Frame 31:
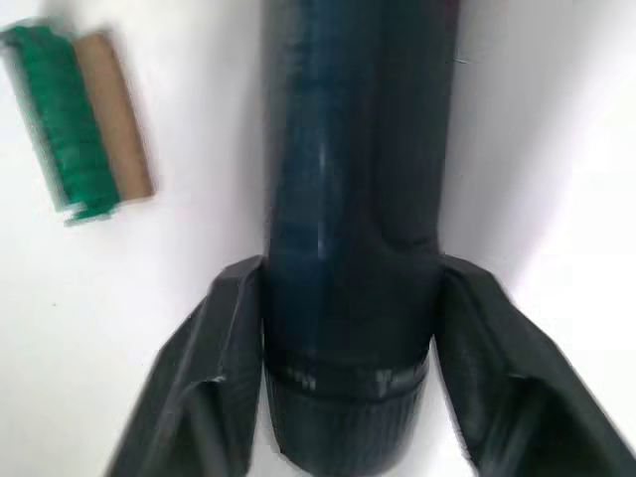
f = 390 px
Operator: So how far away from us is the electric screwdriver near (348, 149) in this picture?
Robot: 6.5cm.
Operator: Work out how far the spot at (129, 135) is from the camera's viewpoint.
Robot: 10.3cm.
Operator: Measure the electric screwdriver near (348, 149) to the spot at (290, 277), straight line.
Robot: 2.6cm.
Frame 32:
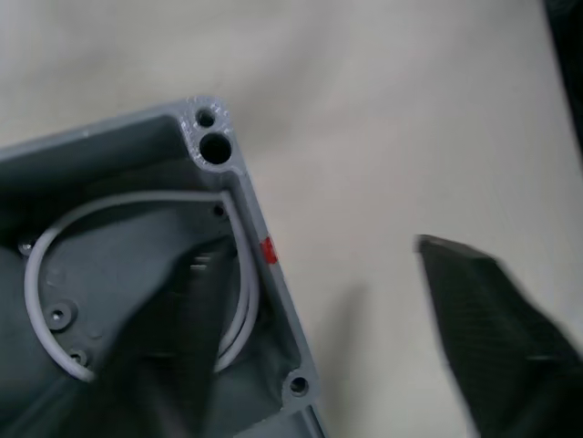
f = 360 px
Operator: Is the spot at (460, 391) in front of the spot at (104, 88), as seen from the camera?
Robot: Yes.
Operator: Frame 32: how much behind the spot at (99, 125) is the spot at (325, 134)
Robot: 5.1cm.
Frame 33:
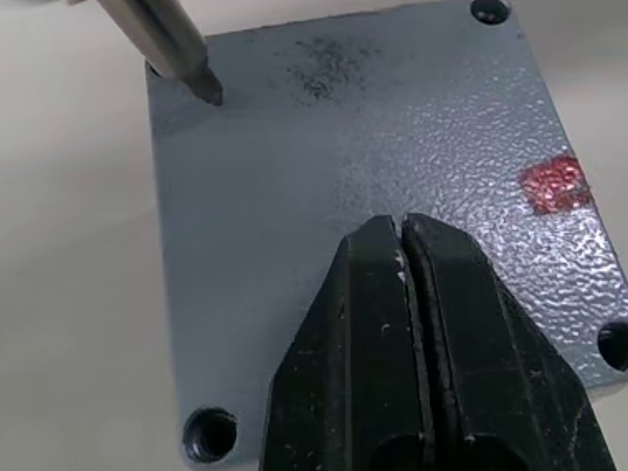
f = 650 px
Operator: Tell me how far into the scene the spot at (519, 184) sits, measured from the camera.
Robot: 10.7cm.
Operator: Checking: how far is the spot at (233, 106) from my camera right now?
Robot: 11.7cm.
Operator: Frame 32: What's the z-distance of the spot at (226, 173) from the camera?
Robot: 7.9cm.
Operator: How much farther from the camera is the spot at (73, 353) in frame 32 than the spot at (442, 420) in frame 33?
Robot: 4.3cm.
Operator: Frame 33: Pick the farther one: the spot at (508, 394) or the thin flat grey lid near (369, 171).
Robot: The thin flat grey lid near (369, 171).
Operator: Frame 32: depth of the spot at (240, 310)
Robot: 10.5cm.
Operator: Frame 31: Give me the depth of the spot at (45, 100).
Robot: 9.2cm.
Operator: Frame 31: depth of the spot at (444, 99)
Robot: 7.2cm.
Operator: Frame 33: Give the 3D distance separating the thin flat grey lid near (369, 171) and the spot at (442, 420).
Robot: 5.4cm.
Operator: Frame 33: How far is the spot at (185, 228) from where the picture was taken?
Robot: 10.9cm.
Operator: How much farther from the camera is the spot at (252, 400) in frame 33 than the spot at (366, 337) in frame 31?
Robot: 2.1cm.
